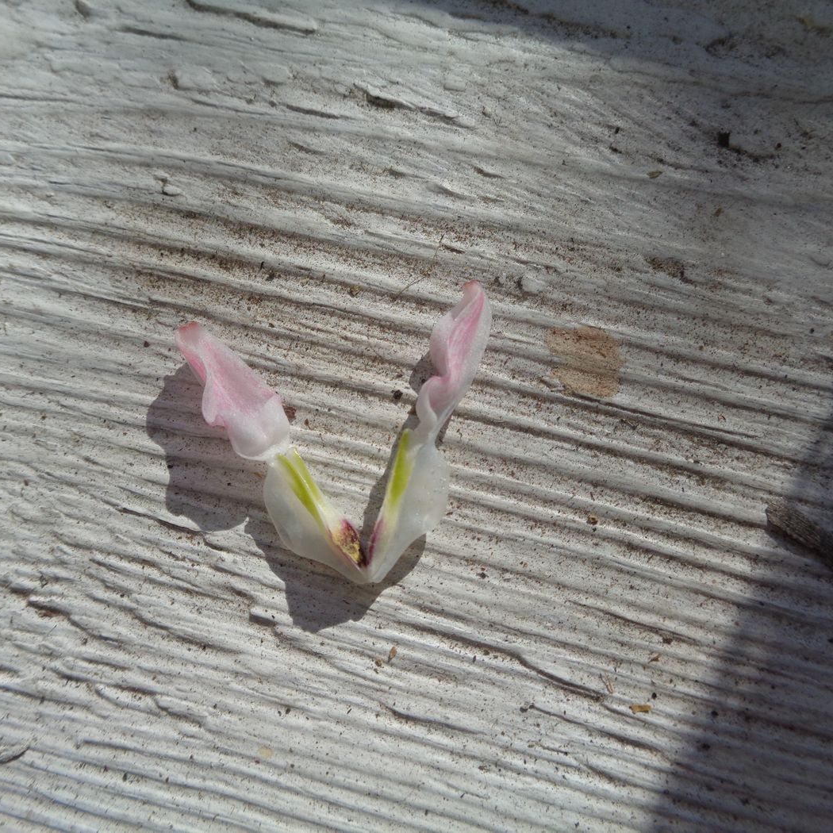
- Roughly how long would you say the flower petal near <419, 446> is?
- ~2.0 centimeters
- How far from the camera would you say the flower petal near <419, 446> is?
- ~5.0 centimeters
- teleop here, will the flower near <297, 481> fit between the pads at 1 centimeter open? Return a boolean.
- False
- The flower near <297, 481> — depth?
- ~5.0 centimeters
